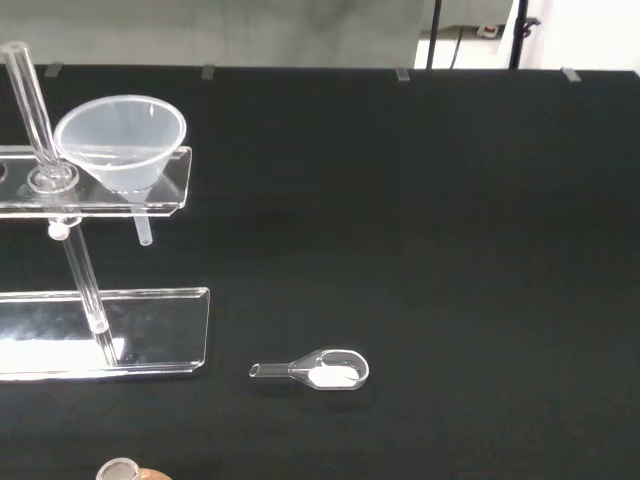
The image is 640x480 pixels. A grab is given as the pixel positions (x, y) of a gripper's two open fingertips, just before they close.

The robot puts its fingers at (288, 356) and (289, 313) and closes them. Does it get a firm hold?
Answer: No

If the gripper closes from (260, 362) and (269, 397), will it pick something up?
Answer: No

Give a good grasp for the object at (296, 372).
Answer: [[323, 347], [327, 396]]

